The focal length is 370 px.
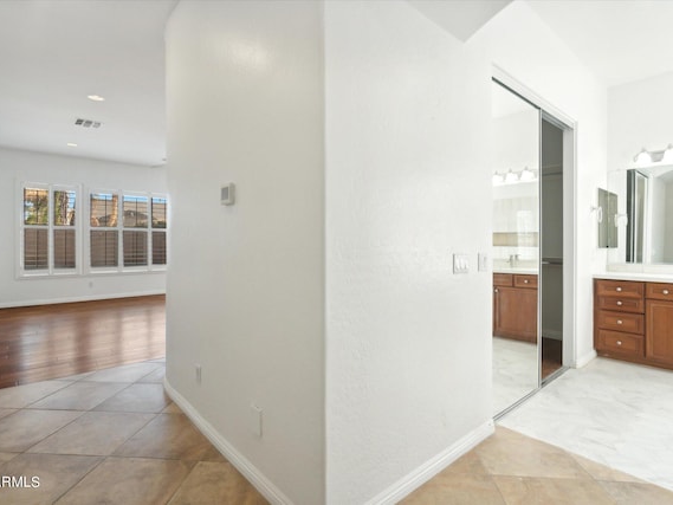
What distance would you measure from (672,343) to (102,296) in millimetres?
9049

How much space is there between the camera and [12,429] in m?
2.33

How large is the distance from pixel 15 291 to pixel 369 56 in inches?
321

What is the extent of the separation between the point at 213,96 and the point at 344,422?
187cm

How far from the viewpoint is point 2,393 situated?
114 inches

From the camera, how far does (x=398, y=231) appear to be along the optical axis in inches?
67.3

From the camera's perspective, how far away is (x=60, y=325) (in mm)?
5264

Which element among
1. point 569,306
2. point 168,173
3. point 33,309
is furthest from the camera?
point 33,309

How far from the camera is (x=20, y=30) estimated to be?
2.93 meters

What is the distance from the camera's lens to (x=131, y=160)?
771cm

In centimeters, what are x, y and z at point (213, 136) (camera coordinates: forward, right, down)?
(214, -71, -67)

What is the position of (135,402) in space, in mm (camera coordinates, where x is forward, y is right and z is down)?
(2743, -1497, 1118)

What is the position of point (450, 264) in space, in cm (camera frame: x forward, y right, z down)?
(204, 62, 6)

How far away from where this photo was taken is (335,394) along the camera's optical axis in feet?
4.70

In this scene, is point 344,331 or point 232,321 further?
point 232,321

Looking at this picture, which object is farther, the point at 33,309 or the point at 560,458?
the point at 33,309

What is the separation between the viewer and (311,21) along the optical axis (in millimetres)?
1419

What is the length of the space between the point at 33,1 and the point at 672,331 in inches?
229

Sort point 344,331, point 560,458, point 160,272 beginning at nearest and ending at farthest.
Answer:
point 344,331
point 560,458
point 160,272

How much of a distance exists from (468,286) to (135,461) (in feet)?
6.87

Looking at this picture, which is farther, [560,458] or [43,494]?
[560,458]

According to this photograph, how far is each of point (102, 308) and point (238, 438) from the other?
609 cm

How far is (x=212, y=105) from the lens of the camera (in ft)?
7.08
